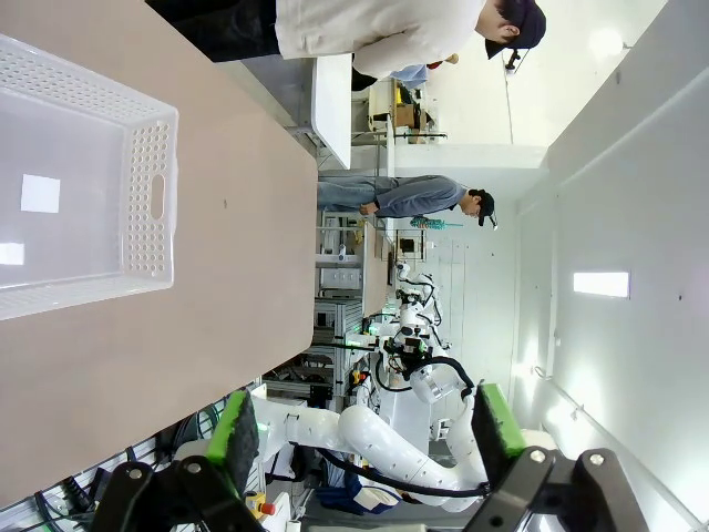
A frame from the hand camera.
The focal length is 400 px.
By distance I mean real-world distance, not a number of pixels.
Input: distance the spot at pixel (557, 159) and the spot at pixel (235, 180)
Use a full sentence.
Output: The distance separating the spot at pixel (557, 159) and the spot at pixel (235, 180) is roughly 4.00 m.
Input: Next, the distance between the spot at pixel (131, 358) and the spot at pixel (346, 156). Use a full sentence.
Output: The Euclidean distance from the spot at pixel (131, 358) to the spot at pixel (346, 156) measures 1.38 m.
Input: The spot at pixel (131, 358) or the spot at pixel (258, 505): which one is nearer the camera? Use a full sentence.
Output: In the depth comparison of the spot at pixel (131, 358) and the spot at pixel (258, 505), the closer one is the spot at pixel (131, 358).
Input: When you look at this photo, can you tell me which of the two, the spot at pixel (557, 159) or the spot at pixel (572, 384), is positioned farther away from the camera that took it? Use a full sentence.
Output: Between the spot at pixel (557, 159) and the spot at pixel (572, 384), the greater distance from the camera belongs to the spot at pixel (557, 159).
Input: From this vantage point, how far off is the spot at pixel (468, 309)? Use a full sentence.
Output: The distance from the camera to the spot at pixel (468, 309) is 4.63 m.
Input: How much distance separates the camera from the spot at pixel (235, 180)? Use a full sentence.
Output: The camera sees the spot at pixel (235, 180) at a depth of 0.71 m.
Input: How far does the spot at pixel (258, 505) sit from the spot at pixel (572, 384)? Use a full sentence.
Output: The distance from the spot at pixel (572, 384) to the spot at pixel (258, 505) is 3.05 m.
